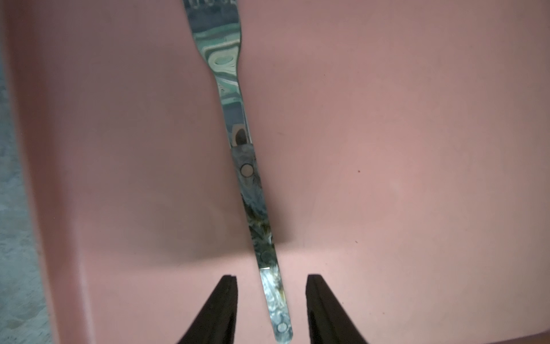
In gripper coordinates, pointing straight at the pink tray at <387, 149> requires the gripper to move up.
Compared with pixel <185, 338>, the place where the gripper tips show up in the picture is higher.
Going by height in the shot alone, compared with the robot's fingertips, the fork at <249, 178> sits higher.
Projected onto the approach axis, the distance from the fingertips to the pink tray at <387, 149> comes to 5 centimetres.
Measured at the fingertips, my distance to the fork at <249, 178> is 5 centimetres.
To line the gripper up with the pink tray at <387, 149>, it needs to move 7 centimetres to the right.
